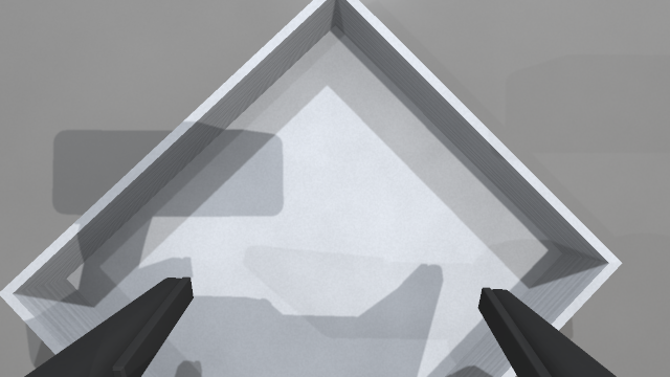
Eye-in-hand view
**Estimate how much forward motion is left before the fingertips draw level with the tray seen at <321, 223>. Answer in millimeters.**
29 millimeters

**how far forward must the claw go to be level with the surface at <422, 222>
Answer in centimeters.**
3 centimeters

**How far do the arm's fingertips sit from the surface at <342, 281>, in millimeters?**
25 millimeters

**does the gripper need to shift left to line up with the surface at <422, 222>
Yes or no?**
no

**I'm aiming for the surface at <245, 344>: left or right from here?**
left

